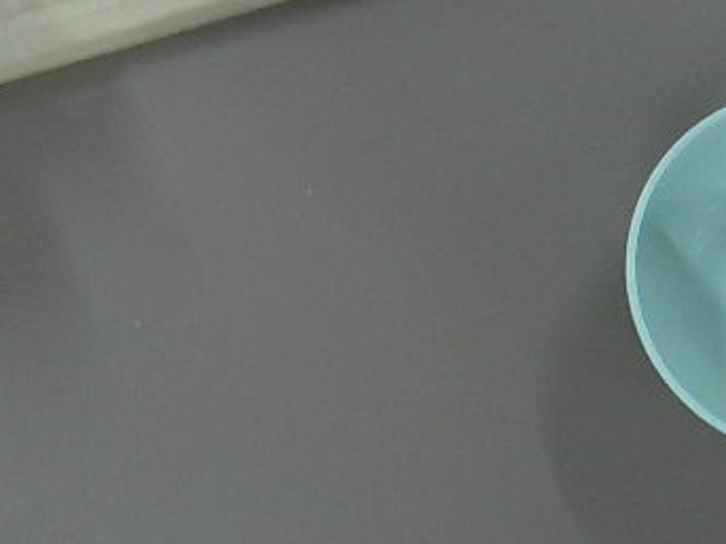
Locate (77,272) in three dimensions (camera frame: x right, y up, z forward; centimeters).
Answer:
(-12.4, 0.0, 43.2)

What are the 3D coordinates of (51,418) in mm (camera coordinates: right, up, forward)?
(-133, -63, 423)

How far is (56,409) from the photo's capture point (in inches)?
16.67

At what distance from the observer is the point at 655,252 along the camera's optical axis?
0.37 metres

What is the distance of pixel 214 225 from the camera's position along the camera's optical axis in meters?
0.43

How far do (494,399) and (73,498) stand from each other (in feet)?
0.60

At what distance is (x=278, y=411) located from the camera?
0.42m

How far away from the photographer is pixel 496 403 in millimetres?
410

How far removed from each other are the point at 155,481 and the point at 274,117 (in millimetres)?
164

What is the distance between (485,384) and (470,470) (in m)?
0.04

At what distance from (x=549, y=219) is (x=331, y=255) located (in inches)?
3.75

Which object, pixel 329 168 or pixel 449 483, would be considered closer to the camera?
pixel 449 483

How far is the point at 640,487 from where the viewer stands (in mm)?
399

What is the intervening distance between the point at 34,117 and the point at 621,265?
263 millimetres

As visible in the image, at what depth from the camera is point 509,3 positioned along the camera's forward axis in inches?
16.96

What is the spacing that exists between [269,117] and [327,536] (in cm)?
18.1

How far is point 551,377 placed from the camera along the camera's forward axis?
411mm

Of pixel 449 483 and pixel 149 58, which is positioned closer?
pixel 449 483

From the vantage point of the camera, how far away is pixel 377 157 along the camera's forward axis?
43.0 cm

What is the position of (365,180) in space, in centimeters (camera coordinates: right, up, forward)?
(0.1, 4.0, 43.0)
